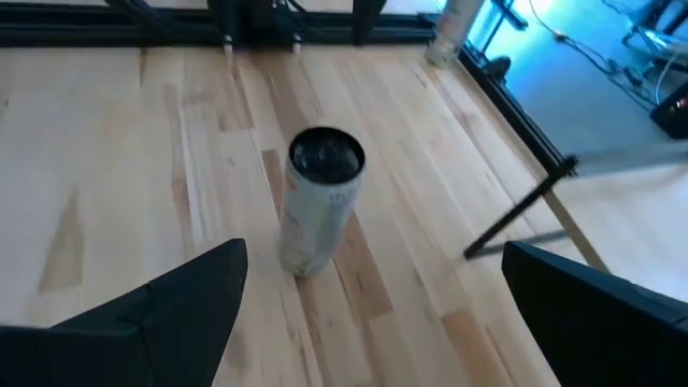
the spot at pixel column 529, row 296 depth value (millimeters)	94
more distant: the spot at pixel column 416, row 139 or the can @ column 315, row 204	spot at pixel column 416, row 139
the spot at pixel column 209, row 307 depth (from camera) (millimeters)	82
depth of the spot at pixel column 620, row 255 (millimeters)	261
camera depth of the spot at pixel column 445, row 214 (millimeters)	438
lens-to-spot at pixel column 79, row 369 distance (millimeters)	47
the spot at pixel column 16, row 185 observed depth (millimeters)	344
